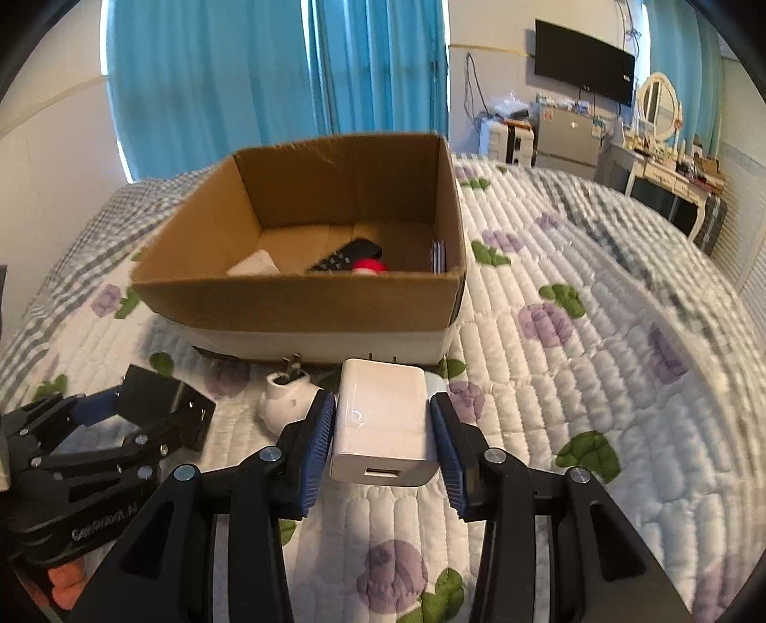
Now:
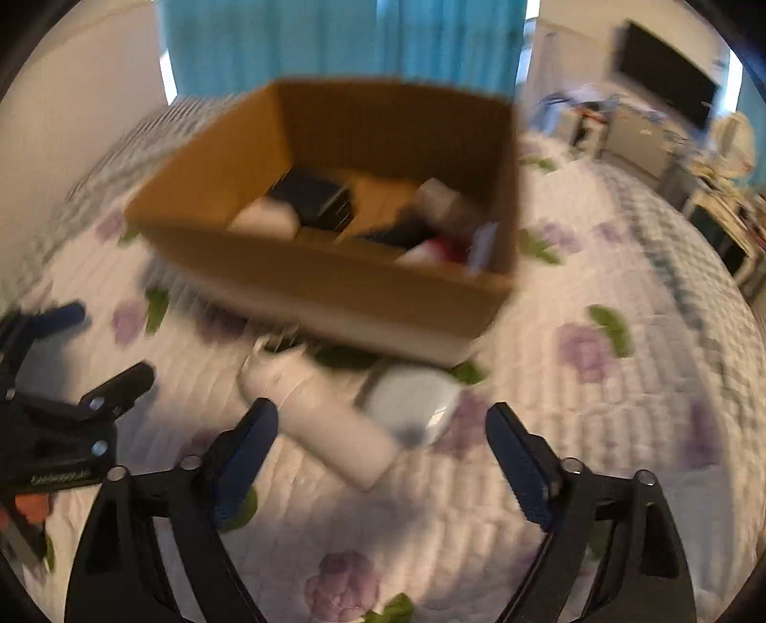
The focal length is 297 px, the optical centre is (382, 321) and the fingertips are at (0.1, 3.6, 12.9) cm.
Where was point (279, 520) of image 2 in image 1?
[318, 531]
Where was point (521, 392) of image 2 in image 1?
[498, 371]
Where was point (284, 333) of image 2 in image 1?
[289, 367]
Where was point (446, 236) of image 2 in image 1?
[407, 261]
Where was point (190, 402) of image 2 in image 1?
[214, 448]
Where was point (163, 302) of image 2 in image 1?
[168, 368]
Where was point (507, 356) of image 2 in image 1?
[479, 347]
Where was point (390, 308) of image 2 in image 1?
[372, 318]
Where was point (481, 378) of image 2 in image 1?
[462, 370]
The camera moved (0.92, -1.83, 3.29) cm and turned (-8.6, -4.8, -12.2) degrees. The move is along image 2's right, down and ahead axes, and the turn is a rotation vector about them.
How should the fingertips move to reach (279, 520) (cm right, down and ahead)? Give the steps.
In image 1: (318, 531)
Lens distortion: too large to triangulate
Depth by eye ≈ 13.3 cm
Right of the camera ≈ -5.8 cm
Down from the camera ≈ 11.3 cm
Offset = (right, down, depth) - fingertips = (-5.8, 11.3, 13.3) - (0.1, 3.6, 12.9) = (-5.9, 7.7, 0.4) cm
Would the fingertips close on that exact spot? no
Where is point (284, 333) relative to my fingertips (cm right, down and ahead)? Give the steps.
In image 1: (289, 367)
Lens distortion: small
With the camera's turn undone = (289, 367) rotated by (8.6, 4.8, 12.2) degrees = (313, 304)
Parallax in x = 313 - 284 = 29 px
Pixels from centre = 313 - 382 = -69 px
Depth = (focal length × move right - pixels from centre × move ahead) / parallax = (297 × 0.92 - (-69) × 3.29) / 29 = (273.24 - (-227.01)) / 29 = 500.25 / 29 = 17.2 cm
Right of the camera ≈ -5.9 cm
Down from the camera ≈ 0.7 cm
Offset = (right, down, depth) - fingertips = (-5.9, 0.7, 17.2) - (0.1, 3.6, 12.9) = (-6.0, -2.9, 4.3) cm
Would the fingertips close on that exact spot? no
